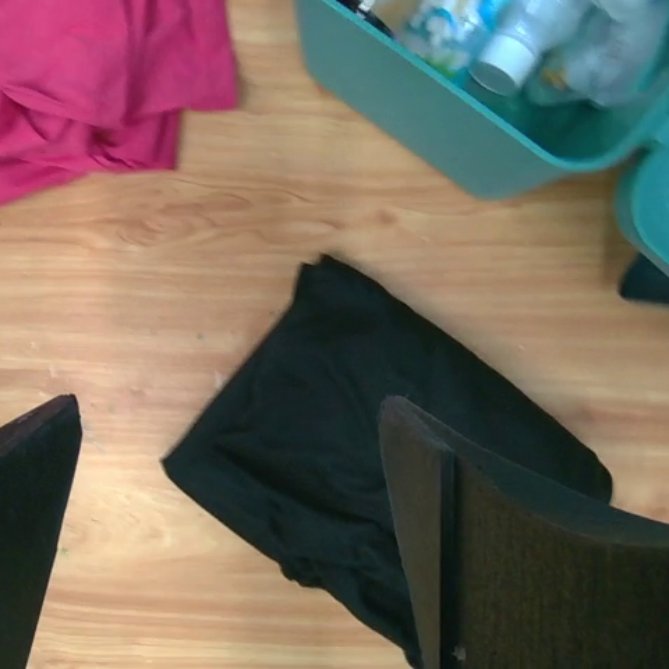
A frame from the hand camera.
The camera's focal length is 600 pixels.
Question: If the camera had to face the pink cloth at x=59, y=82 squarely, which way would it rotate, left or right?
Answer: left

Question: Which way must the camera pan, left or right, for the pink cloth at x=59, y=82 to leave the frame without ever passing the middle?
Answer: right

